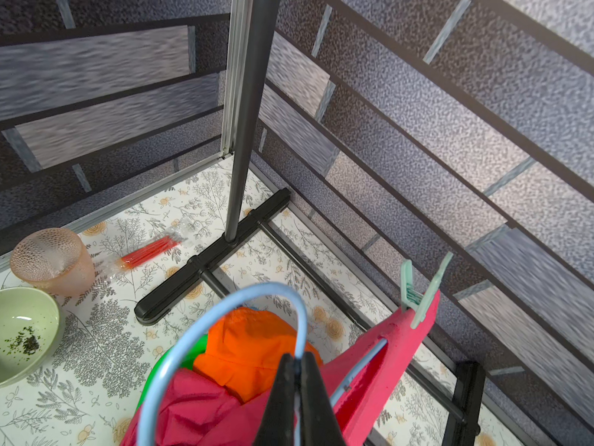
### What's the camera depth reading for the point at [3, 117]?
From the lens, the point at [3, 117] is about 320 mm away.

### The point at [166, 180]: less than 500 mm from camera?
No.

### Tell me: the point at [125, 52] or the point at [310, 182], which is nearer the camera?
The point at [125, 52] and the point at [310, 182] differ in depth, and the closer of them is the point at [125, 52].

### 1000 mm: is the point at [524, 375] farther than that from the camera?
No.

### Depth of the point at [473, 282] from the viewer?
The range from the camera to the point at [473, 282] is 468 mm.

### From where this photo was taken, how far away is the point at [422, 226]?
The range from the camera to the point at [422, 226] is 476 mm.

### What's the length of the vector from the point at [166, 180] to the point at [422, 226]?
In the real scene, the point at [166, 180] and the point at [422, 226] are separated by 590 mm, point to point.

